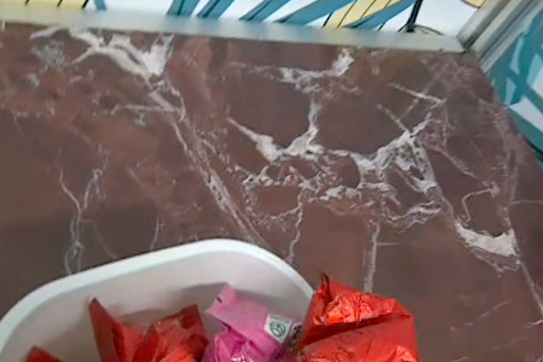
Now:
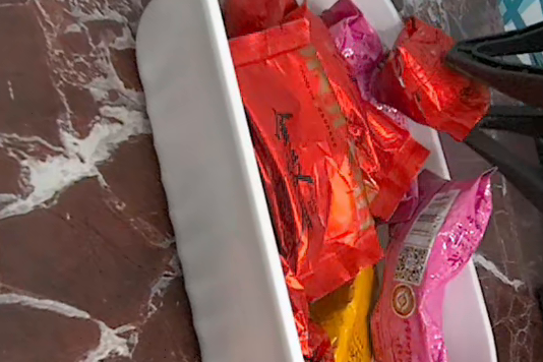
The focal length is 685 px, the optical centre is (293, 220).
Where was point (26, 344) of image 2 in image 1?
out of view
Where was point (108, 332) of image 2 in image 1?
out of view
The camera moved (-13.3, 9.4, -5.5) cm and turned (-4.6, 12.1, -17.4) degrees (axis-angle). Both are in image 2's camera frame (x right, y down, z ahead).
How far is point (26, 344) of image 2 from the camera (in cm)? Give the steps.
Match in image 1: out of view, so can't triangulate
Estimated depth ≈ 24.0 cm
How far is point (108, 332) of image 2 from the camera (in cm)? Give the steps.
Match in image 1: out of view, so can't triangulate
Estimated depth ≈ 26.6 cm
